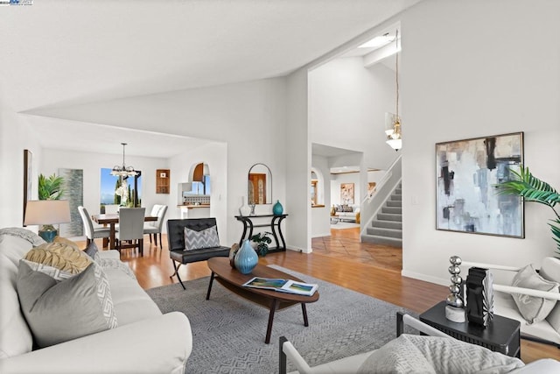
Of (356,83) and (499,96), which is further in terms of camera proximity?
(356,83)

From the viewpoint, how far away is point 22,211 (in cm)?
359

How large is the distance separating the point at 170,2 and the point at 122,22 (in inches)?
14.1

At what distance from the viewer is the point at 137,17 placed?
197 cm

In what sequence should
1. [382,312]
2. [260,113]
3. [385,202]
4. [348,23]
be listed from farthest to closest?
[385,202], [260,113], [348,23], [382,312]

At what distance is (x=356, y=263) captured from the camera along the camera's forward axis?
15.5 ft

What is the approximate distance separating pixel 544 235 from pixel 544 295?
1439 mm

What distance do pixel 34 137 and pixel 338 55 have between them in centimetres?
567

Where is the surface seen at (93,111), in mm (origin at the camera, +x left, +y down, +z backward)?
(2613, -1053, -3938)

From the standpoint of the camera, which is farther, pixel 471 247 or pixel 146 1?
pixel 471 247

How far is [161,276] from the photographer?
13.3 ft

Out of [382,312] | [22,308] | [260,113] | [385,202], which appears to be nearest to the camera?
[22,308]

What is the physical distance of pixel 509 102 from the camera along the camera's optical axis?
3111 millimetres

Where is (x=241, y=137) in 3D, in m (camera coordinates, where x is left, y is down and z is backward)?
(0.76, -1.00, -5.63)

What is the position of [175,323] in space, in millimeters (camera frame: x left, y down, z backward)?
(501, 655, -1350)

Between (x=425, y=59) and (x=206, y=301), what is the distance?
4.16m

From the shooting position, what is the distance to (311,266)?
15.1ft

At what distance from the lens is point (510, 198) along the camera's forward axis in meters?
3.06

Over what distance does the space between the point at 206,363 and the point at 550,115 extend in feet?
12.8

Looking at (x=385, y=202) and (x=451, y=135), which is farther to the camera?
(x=385, y=202)

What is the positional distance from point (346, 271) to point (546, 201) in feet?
8.04

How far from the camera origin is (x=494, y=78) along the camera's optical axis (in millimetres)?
3223

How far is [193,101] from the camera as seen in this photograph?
16.3ft
